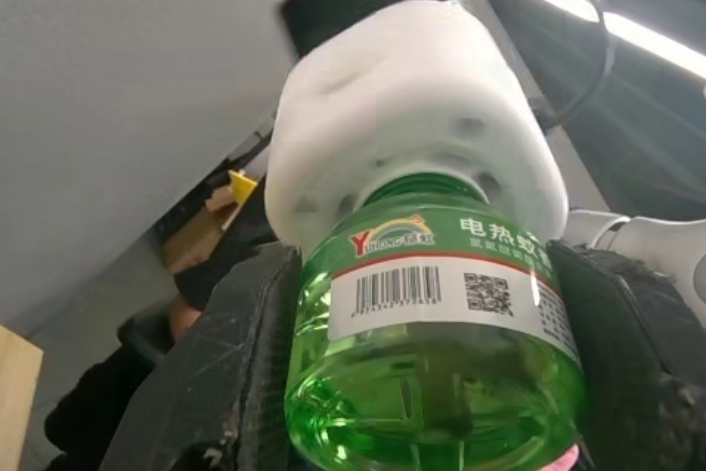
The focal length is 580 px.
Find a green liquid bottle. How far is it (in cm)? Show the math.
Location: (437, 378)
Endpoints: (296, 315), (575, 353)
Apparent span = √((575 - 296)² + (353 - 315)²) = 282 px
Physical span ≈ 3.8 cm
Depth = focal length × physical span / apparent span = 580 × 3.8 / 282 = 7.8 cm
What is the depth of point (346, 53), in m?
0.120
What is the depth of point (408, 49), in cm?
11.3
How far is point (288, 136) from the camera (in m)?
0.113
